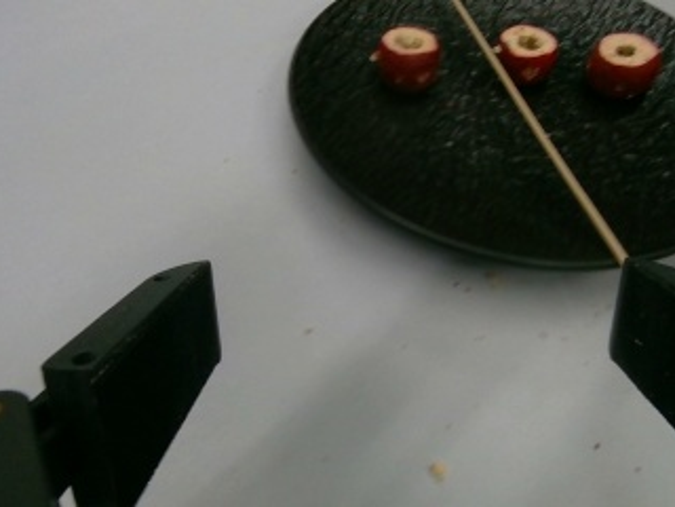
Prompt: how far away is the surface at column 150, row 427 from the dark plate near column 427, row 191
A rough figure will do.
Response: approx 131 mm

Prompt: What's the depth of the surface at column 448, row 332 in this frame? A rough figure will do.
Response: Depth: 161 mm.

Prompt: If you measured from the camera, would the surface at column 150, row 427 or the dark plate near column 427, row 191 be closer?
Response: Going with the surface at column 150, row 427.

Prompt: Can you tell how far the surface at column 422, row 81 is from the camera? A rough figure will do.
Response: Around 209 mm.

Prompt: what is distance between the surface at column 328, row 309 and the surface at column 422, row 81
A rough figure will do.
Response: Just about 116 mm.

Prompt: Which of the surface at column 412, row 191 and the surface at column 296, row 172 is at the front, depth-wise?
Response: Closer: the surface at column 412, row 191

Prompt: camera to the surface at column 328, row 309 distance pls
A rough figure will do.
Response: Its depth is about 168 mm.

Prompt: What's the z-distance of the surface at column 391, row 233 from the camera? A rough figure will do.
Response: Somewhere near 186 mm.

